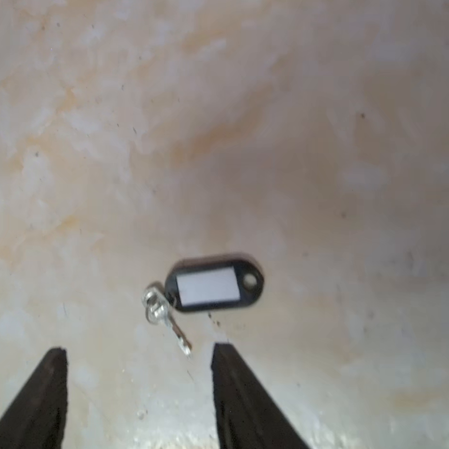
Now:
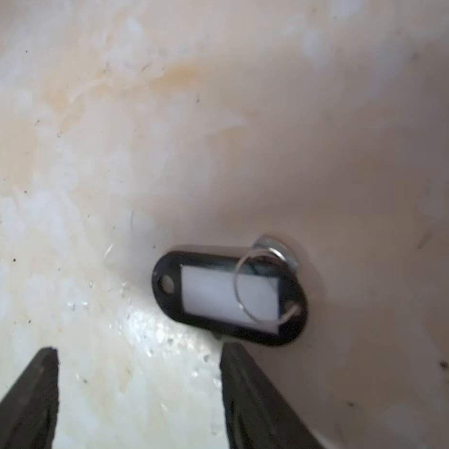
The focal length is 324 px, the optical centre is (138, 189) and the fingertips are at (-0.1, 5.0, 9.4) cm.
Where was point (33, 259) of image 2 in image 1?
[8, 364]
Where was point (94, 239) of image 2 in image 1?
[45, 331]
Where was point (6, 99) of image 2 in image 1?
out of view
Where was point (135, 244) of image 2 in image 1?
[69, 322]
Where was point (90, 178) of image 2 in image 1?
[34, 293]
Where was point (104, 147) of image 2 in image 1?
[38, 271]
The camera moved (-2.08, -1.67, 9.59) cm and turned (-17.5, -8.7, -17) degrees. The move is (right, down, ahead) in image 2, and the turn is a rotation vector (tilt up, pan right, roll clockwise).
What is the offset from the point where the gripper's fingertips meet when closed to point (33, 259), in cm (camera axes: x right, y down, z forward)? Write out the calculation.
In image 1: (8, 364)
Lens distortion: small, but non-square pixels can throw off triangulation
Depth ≈ 15.0 cm
Right of the camera ≈ -4.8 cm
Down from the camera ≈ 3.1 cm
From the fingertips = (right, down, depth) - fingertips = (-4.8, 3.1, 15.0) - (-0.1, 5.0, 9.4) = (-4.7, -1.9, 5.6) cm
Between the fingers? no
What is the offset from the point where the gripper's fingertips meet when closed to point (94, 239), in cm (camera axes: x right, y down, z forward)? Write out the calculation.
In image 1: (45, 331)
Lens distortion: small, but non-square pixels can throw off triangulation
Depth ≈ 12.9 cm
Right of the camera = (x - centre x) × depth / focal length = (94 - 138) × 12.9 / 324 = -1.8 cm
Down from the camera = (y - centre y) × depth / focal length = (239 - 189) × 12.9 / 324 = 2.0 cm
From the fingertips = (right, down, depth) - fingertips = (-1.8, 2.0, 12.9) - (-0.1, 5.0, 9.4) = (-1.7, -3.0, 3.5) cm
Between the fingers? no
